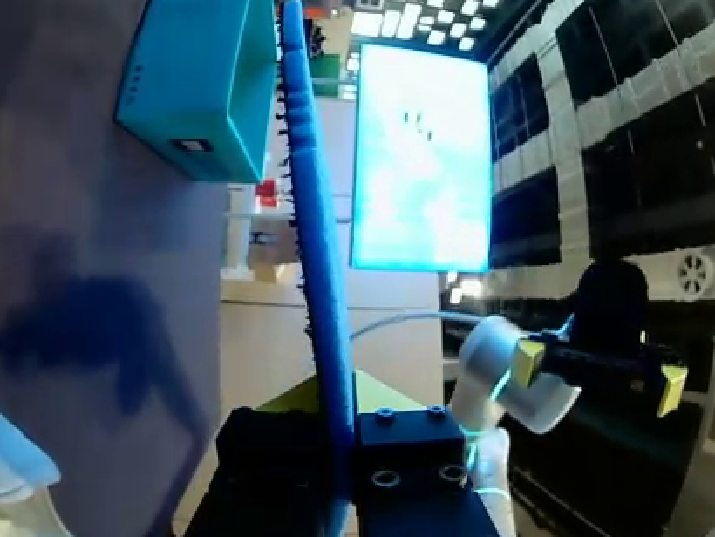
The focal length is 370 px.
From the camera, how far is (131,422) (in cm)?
41.1

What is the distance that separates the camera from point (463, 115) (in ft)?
5.106

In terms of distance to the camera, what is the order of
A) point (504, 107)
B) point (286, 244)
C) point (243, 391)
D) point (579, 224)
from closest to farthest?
point (286, 244)
point (243, 391)
point (579, 224)
point (504, 107)

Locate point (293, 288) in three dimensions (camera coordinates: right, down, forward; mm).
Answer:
(-399, 129, 2299)

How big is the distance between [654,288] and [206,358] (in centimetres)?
496.3

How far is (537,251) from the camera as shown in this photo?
18.588 feet

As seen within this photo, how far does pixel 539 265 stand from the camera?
562.0 cm

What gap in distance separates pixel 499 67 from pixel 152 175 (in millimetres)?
7869

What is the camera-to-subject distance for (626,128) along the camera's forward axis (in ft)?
12.727

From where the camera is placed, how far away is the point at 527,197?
19.273 ft

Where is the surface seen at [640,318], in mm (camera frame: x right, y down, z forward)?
(232, 47, 236)

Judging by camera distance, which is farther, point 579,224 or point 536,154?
point 536,154

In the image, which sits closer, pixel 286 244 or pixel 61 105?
pixel 61 105

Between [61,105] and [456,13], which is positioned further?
[456,13]

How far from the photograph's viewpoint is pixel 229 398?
2.090 m

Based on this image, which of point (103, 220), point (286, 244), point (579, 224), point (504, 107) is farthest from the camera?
point (504, 107)

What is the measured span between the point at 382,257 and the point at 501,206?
5.659 m

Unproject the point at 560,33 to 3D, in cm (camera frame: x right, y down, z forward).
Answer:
(361.3, -394.2, 472.7)

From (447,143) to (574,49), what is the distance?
5.260 m

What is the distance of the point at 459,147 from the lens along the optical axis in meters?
1.571

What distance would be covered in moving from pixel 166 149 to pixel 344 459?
493 mm

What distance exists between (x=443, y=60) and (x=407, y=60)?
0.185 metres

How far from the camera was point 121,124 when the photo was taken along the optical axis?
0.337m
